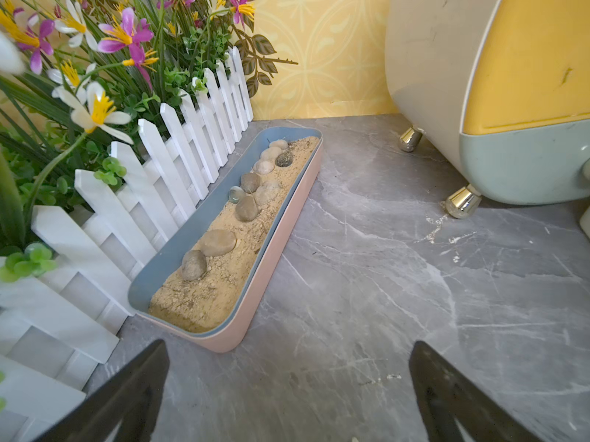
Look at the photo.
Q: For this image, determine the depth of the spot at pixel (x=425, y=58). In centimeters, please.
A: 21.1 cm, roughly.
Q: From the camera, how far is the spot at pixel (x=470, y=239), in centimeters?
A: It's 23.7 cm away.
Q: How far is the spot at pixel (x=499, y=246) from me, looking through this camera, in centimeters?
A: 22.8 cm.
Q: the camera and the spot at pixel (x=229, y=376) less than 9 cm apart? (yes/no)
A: No
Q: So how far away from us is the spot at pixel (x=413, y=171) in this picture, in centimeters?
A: 31.5 cm from the camera.
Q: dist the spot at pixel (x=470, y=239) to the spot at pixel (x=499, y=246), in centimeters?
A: Estimated: 2.1 cm.
